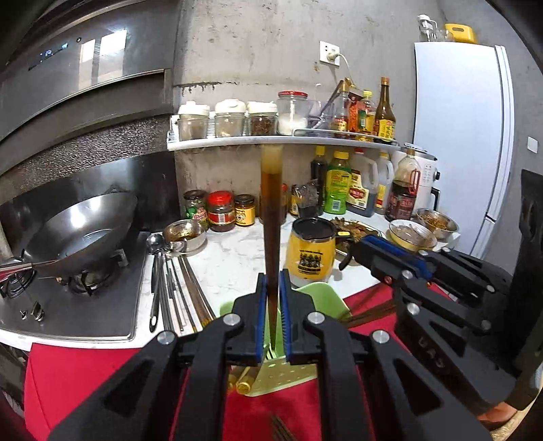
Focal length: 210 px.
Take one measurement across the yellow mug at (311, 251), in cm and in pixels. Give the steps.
Real span ~ 10.4 cm
Opposite edges: (289, 236), (332, 265)
Apparent span = sqrt((332 - 289)**2 + (265 - 236)**2) = 52 px
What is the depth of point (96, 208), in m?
0.455
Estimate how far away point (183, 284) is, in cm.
43.0
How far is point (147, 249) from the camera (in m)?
0.523
